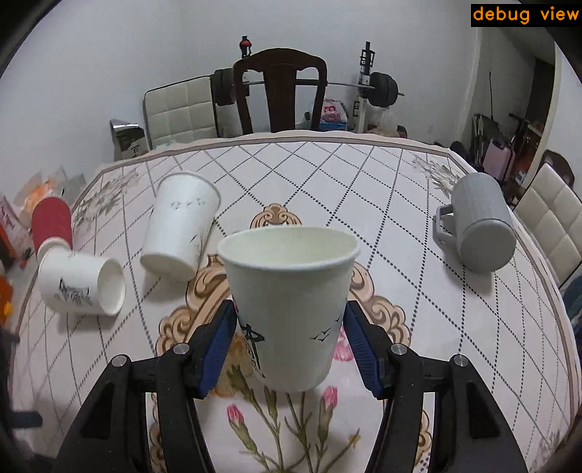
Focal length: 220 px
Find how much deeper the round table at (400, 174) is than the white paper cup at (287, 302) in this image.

The extra depth of the round table at (400, 174) over the white paper cup at (287, 302) is 0.241 metres.

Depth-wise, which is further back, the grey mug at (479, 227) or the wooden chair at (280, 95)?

Measured from the camera, the farther of the grey mug at (479, 227) and the wooden chair at (280, 95) is the wooden chair.

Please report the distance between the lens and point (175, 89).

The range from the camera to point (175, 89) is 0.825 metres.

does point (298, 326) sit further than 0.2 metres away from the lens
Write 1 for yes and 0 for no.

0

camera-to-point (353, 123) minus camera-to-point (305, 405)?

From the viewpoint, point (353, 123) is farther than point (305, 405) by approximately 1.715 metres.

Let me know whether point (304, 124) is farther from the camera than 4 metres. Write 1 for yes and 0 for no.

0

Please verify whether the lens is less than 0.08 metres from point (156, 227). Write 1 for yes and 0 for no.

0

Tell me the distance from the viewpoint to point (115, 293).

Looking through the camera, point (115, 293) is about 0.165 metres away.

